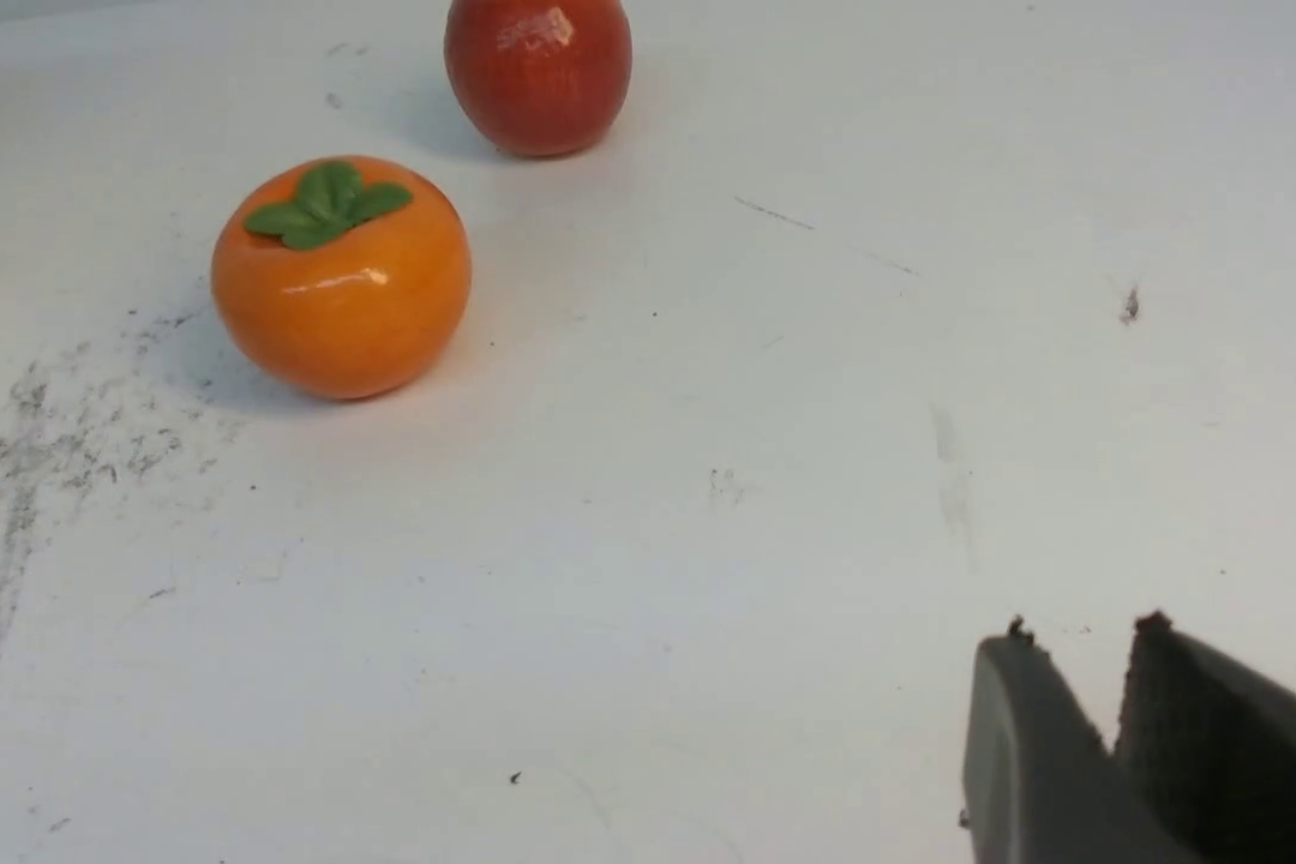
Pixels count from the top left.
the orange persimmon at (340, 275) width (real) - 8.1 centimetres
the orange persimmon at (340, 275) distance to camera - 33.4 centimetres
